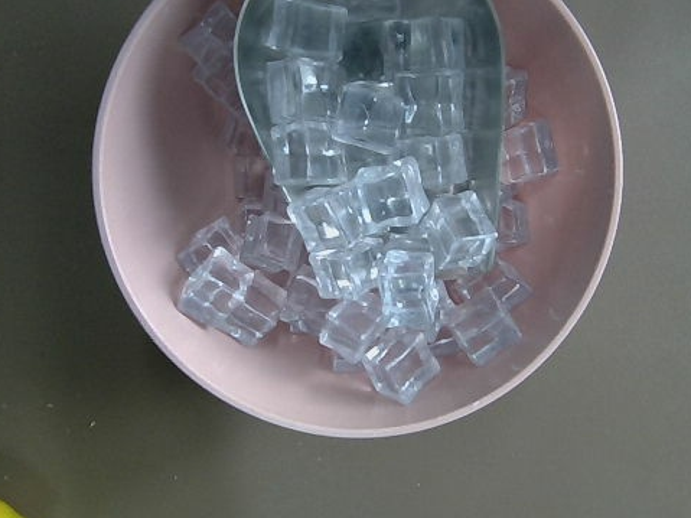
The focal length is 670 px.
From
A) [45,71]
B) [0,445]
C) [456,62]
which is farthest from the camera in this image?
[0,445]

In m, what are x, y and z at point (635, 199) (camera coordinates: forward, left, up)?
(0.354, -0.157, 0.032)

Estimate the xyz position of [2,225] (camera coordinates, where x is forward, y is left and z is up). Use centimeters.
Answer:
(34.7, 17.4, 1.7)

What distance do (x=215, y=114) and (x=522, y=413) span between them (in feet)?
0.747

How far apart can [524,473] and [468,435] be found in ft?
0.132

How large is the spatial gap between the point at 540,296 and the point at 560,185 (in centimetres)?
5.1

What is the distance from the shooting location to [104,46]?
33.7 centimetres

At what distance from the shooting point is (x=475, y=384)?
0.276m

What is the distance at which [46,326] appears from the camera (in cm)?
35.4

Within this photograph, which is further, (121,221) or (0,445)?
(0,445)

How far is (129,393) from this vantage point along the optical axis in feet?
1.183

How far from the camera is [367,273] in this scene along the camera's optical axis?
0.270 m

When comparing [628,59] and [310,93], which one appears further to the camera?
[628,59]

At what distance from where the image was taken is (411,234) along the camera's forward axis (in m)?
0.266

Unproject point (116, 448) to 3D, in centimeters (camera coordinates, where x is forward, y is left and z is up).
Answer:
(36.4, 12.3, -10.1)

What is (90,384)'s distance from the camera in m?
0.359

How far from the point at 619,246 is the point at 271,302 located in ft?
0.635

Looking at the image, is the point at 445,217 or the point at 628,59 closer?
the point at 445,217

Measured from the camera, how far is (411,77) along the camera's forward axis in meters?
0.257

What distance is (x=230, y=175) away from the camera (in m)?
0.333

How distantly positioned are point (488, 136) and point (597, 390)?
187mm

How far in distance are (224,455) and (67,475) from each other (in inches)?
3.30

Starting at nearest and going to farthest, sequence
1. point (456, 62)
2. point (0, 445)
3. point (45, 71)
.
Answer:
point (456, 62) → point (45, 71) → point (0, 445)
